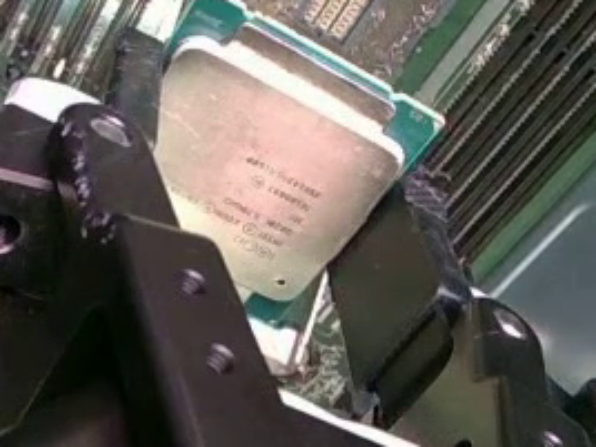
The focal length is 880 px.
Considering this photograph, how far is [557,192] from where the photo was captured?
0.883 feet

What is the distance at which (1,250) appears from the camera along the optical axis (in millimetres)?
109

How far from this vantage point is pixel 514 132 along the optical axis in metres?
0.26

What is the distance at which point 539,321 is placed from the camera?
261 mm

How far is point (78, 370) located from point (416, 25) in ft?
0.55

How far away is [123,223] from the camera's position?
0.09 meters

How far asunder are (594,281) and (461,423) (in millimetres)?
150

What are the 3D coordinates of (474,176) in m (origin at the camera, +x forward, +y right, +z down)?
(0.266, 0.051, -0.014)

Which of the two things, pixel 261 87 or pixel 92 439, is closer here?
pixel 92 439

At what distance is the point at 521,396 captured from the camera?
0.11 meters

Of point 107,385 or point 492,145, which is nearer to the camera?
point 107,385

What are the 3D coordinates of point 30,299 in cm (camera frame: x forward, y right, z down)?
(11.2, -3.5, 1.0)

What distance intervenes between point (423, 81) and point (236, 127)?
110 mm

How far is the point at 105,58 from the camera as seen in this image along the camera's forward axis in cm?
23.9

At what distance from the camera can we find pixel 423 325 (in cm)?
13.3

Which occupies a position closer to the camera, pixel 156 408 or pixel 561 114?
pixel 156 408

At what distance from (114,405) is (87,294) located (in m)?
0.02
